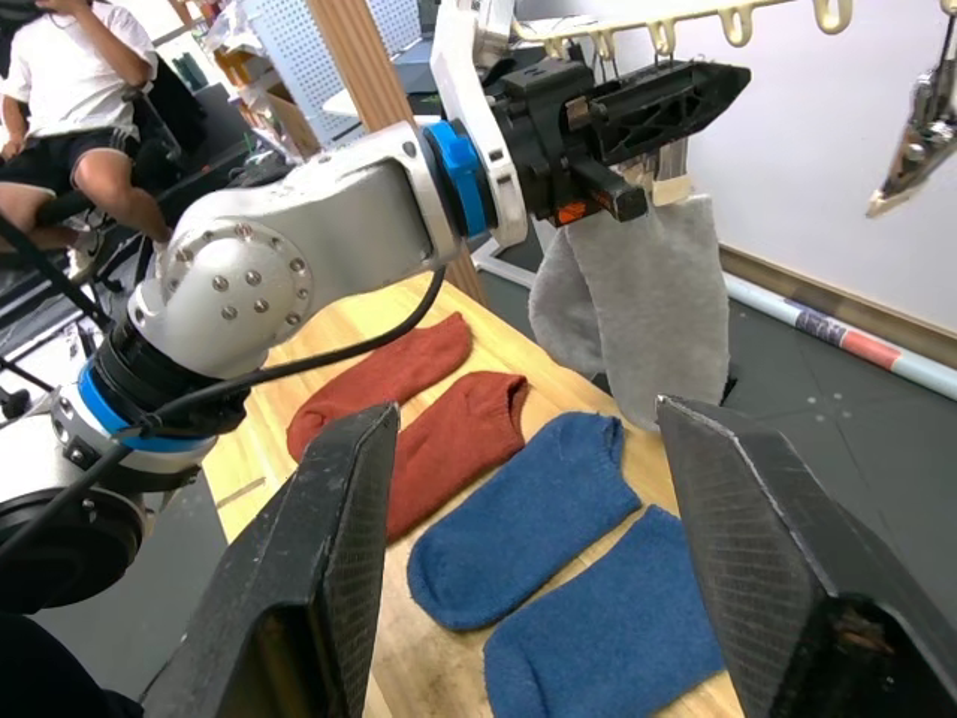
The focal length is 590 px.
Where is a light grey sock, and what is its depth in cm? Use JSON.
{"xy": [649, 268], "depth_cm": 32.4}
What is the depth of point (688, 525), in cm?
9.6
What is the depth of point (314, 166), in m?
0.234
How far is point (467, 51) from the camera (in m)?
0.228
